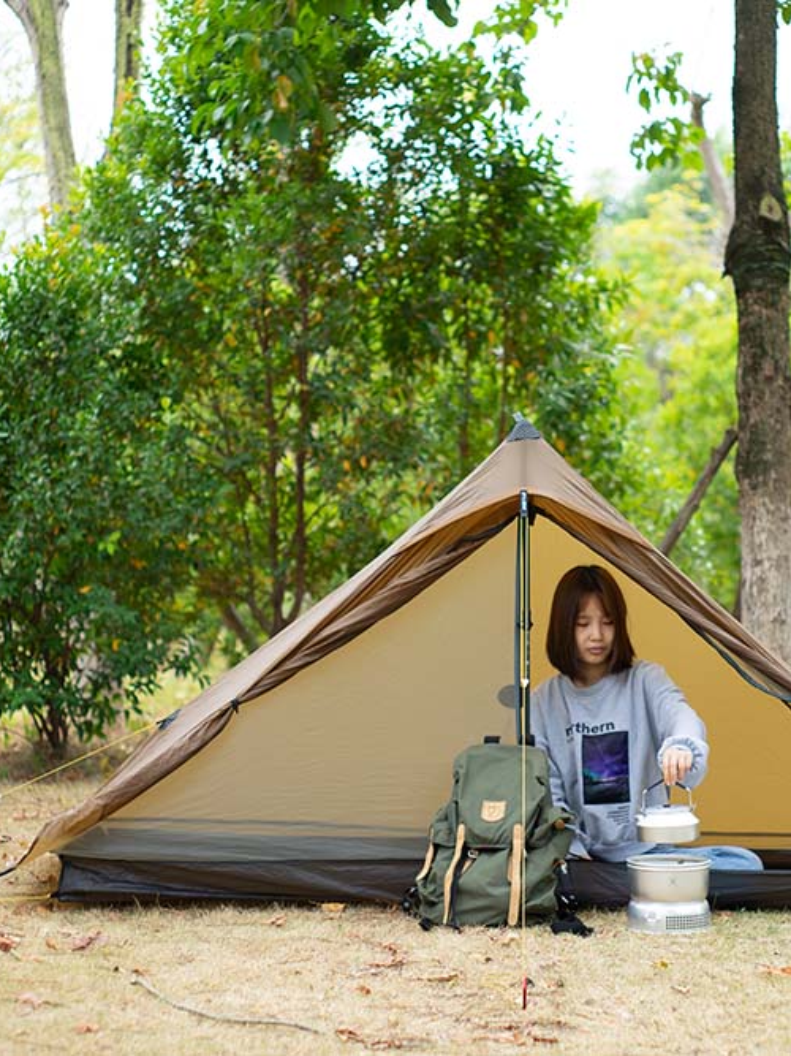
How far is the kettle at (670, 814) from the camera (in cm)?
453.1
